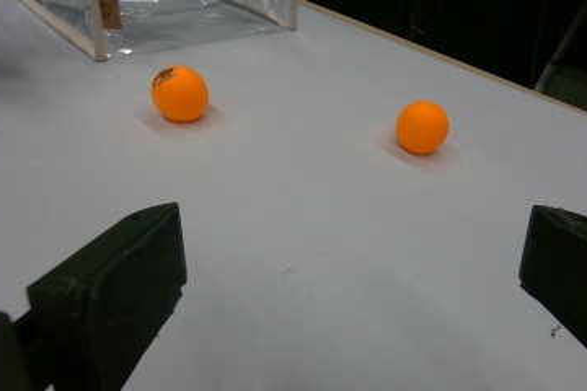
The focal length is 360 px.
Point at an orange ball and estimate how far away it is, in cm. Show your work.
Position in the image: (180, 92)
Endpoints: (152, 93), (207, 93)
Apparent size = 207 - 152 = 55 px
Actual size: about 3.7 cm
Depth = focal length * actual size / apparent size = 360 * 3.7 / 55 = 24.2 cm
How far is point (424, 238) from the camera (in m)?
0.21
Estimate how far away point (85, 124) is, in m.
0.25
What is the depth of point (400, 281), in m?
0.18
